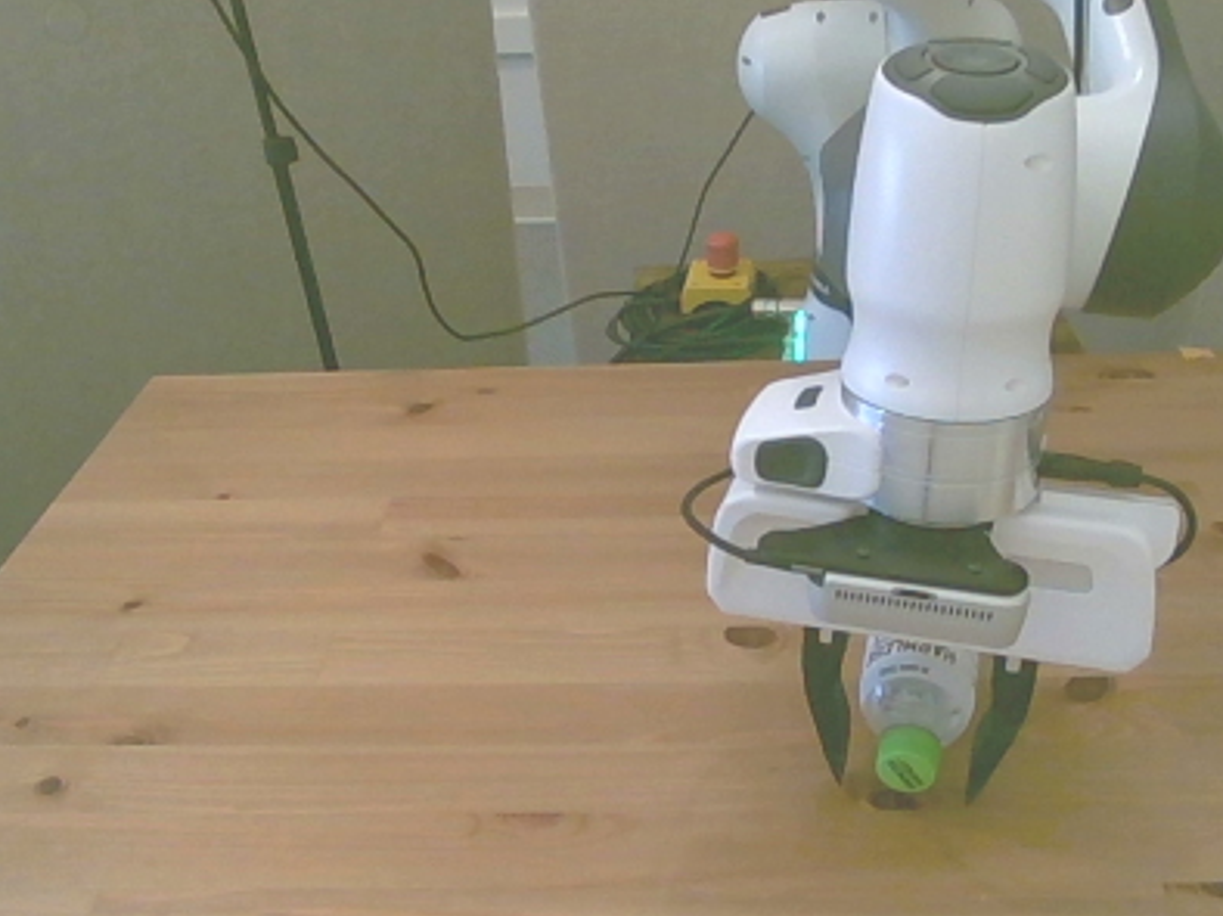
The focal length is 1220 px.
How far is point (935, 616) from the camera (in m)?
0.545
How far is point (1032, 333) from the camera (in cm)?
46.7
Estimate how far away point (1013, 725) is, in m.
0.568
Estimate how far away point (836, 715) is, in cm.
59.3
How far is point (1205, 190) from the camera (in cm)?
51.4
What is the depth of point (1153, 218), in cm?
51.4
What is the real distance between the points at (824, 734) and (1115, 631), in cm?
15.3
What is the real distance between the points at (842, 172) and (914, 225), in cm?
7.6
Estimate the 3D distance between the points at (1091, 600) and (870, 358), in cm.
14.5
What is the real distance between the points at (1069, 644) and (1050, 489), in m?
0.071
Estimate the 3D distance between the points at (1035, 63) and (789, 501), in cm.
20.1
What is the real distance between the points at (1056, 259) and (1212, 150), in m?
0.121
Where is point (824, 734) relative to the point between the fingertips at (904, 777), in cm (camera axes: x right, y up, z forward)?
-4.2, 2.5, -1.3
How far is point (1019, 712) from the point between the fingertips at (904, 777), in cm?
7.9
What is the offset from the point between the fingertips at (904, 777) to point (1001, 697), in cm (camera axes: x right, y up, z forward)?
3.6, 5.1, -5.0
